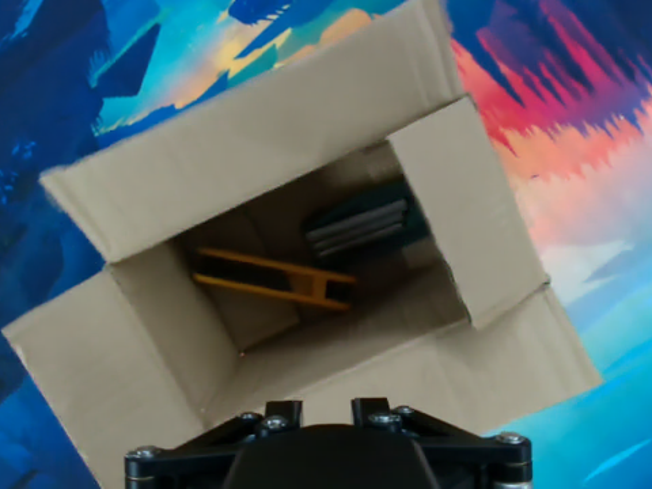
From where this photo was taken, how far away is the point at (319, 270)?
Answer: Roughly 17.4 in.
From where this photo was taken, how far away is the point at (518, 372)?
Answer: Roughly 12.3 in.
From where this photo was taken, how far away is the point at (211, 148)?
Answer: Roughly 11.8 in.
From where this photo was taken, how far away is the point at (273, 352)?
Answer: Roughly 16.9 in.
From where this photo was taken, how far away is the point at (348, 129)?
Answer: Roughly 12.0 in.
